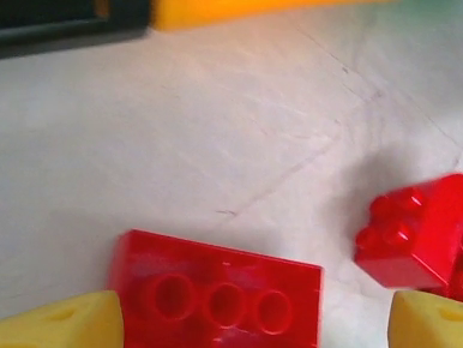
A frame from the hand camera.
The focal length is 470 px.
Rotate this image 180 degrees: would the flat red brick at [217, 313] then appear higher than the red arched brick at [415, 234]?
yes
If a horizontal line sweeps down the photo from its top edge, which would it touch first, the red arched brick at [415, 234] or the flat red brick at [217, 313]?
the red arched brick
Which side of the flat red brick at [217, 313], left or right in the camera view, faces away from the red arched brick at [415, 234]?
left
If a sideways scanning beam hits the red arched brick at [415, 234] after the flat red brick at [217, 313], is it travelling toward the left or right?
right
